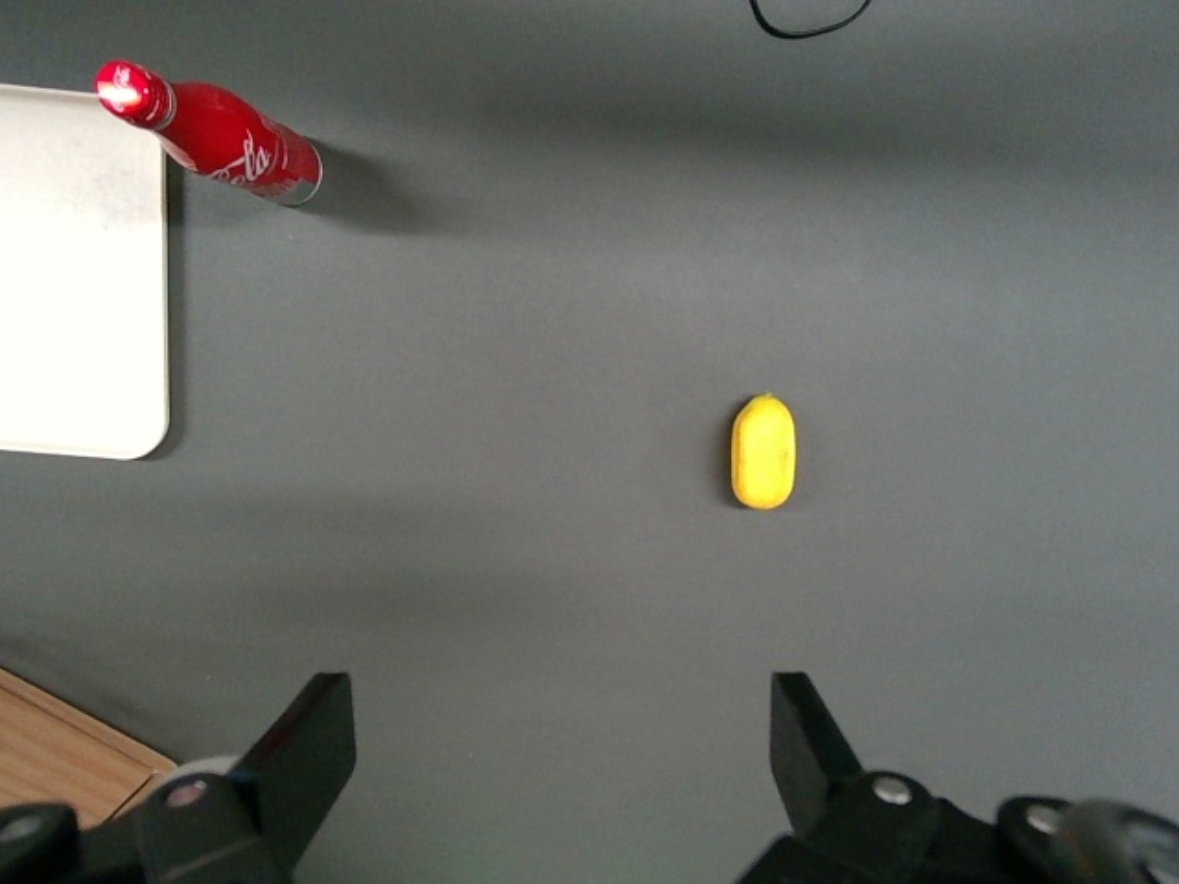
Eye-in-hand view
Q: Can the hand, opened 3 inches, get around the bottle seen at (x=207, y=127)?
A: yep
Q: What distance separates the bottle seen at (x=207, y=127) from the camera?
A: The depth is 15.4 inches.
